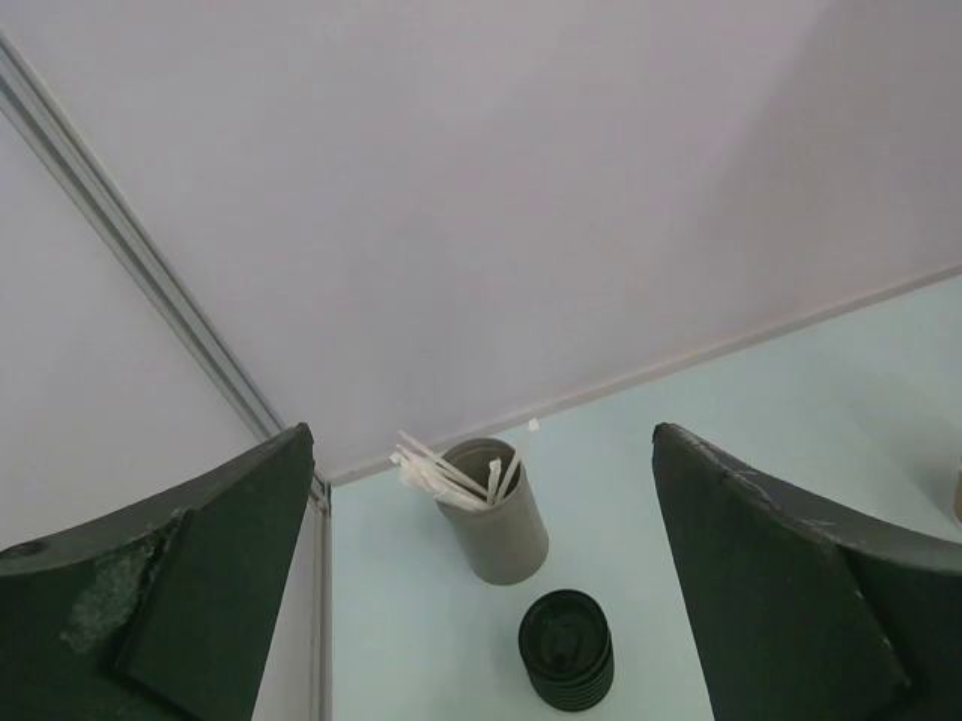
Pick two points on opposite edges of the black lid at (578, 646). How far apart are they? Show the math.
Physical span ≈ 8.3 cm
Endpoints: (525, 664), (610, 636)
Span in the image = √((610 - 525)² + (664 - 636)²) = 89 px
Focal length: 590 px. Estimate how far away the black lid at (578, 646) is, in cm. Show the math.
Depth = focal length · physical span / span in the image = 590 · 8.3 / 89 = 55.0 cm
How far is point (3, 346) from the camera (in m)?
0.433
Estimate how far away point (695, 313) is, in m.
0.860
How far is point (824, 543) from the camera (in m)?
0.073
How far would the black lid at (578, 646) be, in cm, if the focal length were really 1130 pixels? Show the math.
Depth = focal length · physical span / span in the image = 1130 · 8.3 / 89 = 105.4 cm
